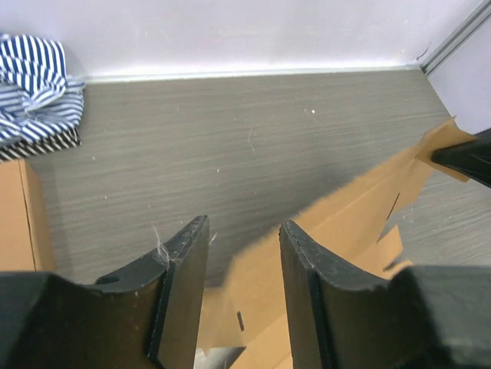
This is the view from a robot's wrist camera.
Q1. After a 0.047m push forward along its pointing axis, is the end effector still shy of the cardboard at column 26, row 250?
(a) No (b) Yes
A1. (b)

Q2. After a 0.4m push forward along its pointing axis, is the end effector still shy of the cloth at column 41, row 99?
(a) No (b) Yes
A2. (a)

Q3. Which side would I find the cardboard at column 26, row 250 on relative to my fingers, left or right?
(a) left (b) right
A3. (a)

Q4. Relative to where the hand is now, is the cloth at column 41, row 99 left or right?
(a) left (b) right
A4. (a)

